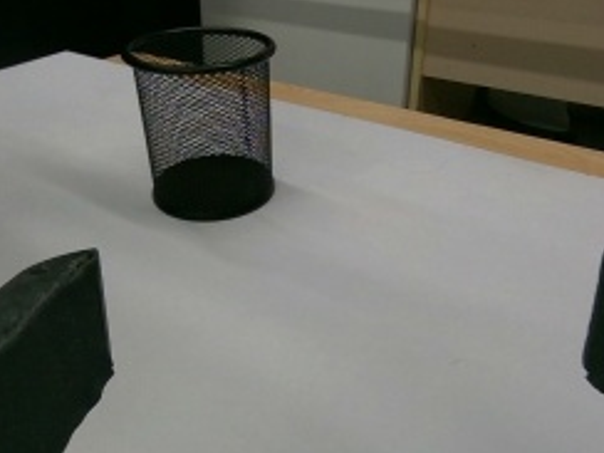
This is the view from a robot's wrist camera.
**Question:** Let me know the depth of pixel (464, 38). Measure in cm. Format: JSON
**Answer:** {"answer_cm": 141.7}

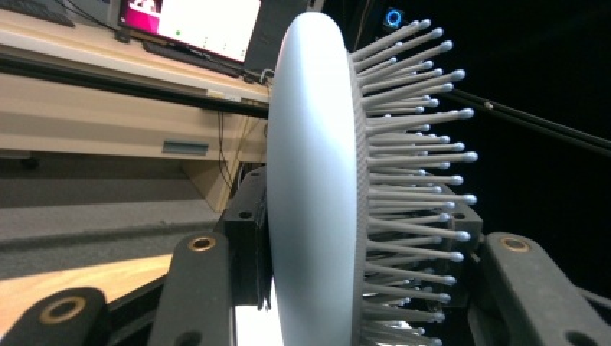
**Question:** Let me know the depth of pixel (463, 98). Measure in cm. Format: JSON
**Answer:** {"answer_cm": 108.0}

